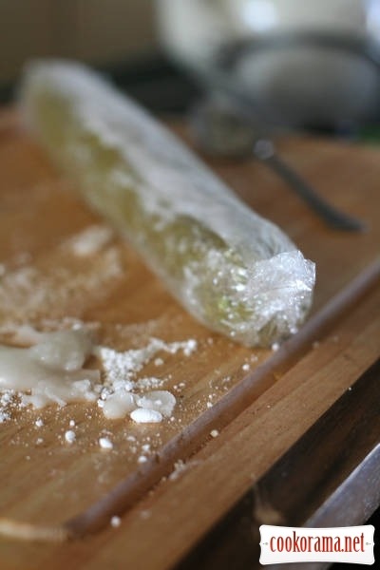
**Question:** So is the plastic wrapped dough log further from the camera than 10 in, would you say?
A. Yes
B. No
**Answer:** A. Yes

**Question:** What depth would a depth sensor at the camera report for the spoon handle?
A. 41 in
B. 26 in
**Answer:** B. 26 in

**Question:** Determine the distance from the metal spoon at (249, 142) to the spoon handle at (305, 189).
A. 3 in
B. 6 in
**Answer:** A. 3 in

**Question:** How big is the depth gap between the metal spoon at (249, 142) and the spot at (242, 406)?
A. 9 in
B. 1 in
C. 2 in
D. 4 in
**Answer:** A. 9 in

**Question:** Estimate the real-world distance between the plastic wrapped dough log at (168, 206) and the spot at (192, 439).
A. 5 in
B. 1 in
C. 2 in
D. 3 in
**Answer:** A. 5 in

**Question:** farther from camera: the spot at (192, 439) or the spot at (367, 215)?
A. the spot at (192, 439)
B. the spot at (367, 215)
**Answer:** B. the spot at (367, 215)

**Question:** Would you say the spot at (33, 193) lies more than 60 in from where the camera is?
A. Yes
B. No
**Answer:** B. No

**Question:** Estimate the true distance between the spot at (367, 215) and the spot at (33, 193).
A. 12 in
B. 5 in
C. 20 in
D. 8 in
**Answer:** D. 8 in

